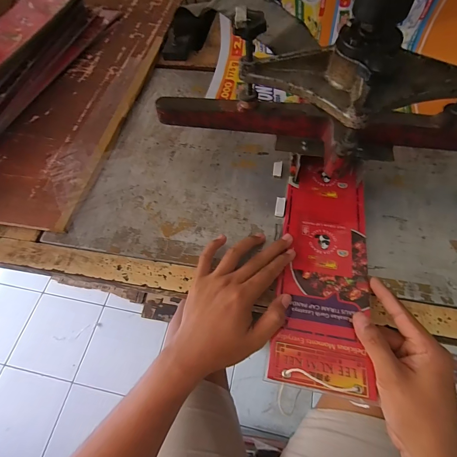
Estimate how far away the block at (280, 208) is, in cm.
39.3
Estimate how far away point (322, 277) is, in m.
0.348
